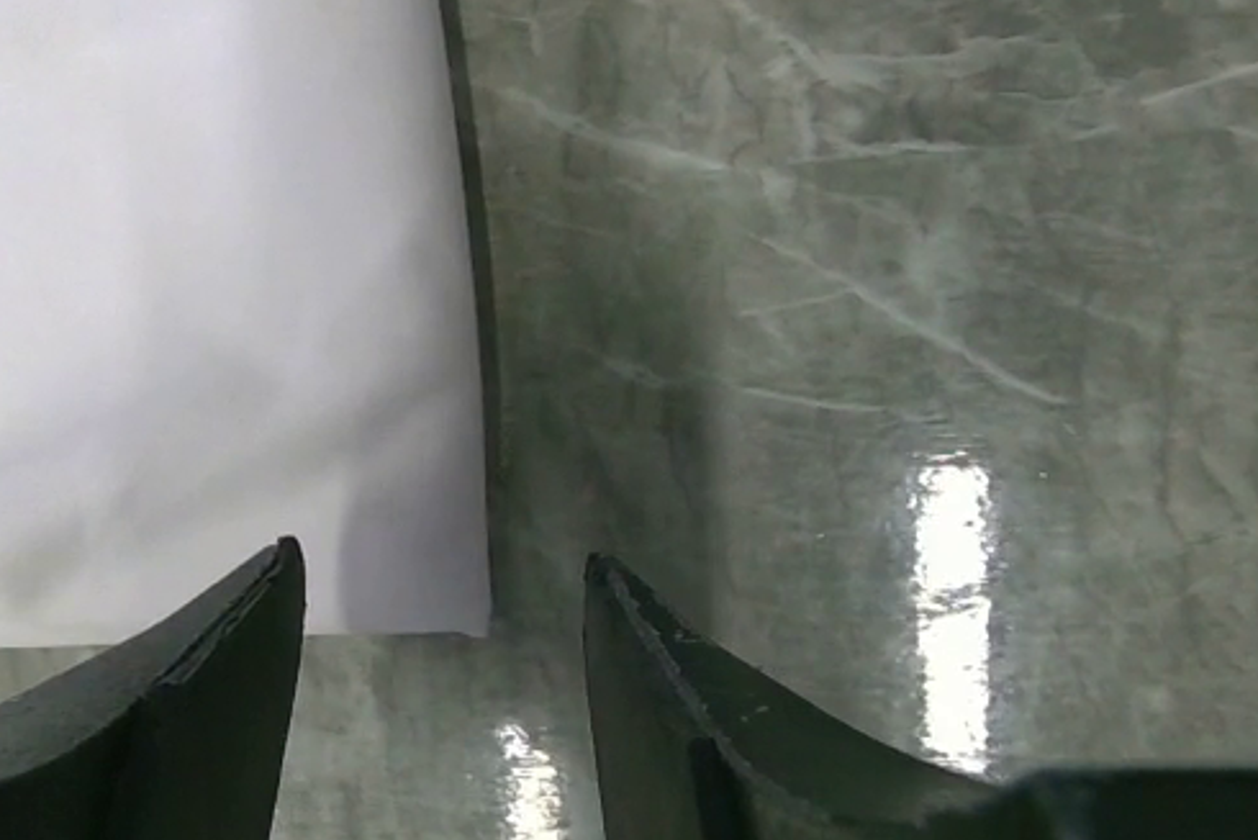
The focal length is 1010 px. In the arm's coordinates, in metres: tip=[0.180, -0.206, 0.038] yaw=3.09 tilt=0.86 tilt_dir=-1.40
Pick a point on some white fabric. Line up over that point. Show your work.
White fabric: at (70, 294)
Going straight down, the gripper lands at: (487, 550)
Offset right in the image ~ -0.073 m
Offset up in the image ~ 0.043 m
Image right, in the arm's axes = (cos(yaw), sin(yaw)) = (cos(3.09), sin(3.09)) = (-0.999, 0.052)
Image up, in the arm's axes = (-sin(yaw), cos(yaw)) = (-0.052, -0.999)
Move = offset right * image right + offset up * image up = -0.073 * (-0.999, 0.052) + 0.043 * (-0.052, -0.999) = (0.071, -0.047) m
New position = tip + move = (0.180, -0.206) + (0.071, -0.047) = (0.251, -0.253) m
Distance to move = sqrt(0.071**2 + (-0.047)**2) = 0.085 m
Lined up already (within 0.02 m)? 0.085 >= 0.02, so no
